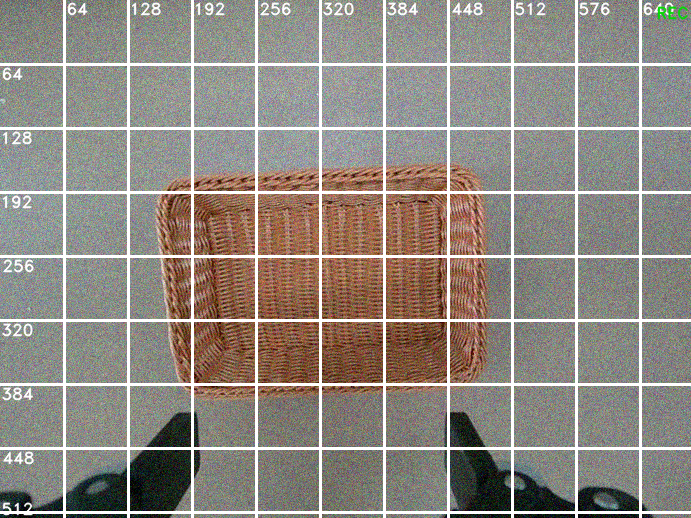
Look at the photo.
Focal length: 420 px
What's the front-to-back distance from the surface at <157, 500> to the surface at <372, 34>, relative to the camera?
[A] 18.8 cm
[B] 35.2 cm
B

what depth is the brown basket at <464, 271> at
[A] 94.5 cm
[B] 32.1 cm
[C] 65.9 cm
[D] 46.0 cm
D

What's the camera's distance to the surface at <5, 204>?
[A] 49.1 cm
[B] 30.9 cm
A

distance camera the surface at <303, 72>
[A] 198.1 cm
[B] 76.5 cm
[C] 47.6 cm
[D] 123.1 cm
C

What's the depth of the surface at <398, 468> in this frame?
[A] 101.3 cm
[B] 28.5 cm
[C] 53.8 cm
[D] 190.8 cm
C

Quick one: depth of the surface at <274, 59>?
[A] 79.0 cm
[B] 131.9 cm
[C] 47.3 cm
C

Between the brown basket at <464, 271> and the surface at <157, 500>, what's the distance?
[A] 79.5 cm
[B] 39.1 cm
B

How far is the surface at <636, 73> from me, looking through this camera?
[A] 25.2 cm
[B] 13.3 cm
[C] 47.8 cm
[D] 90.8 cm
C

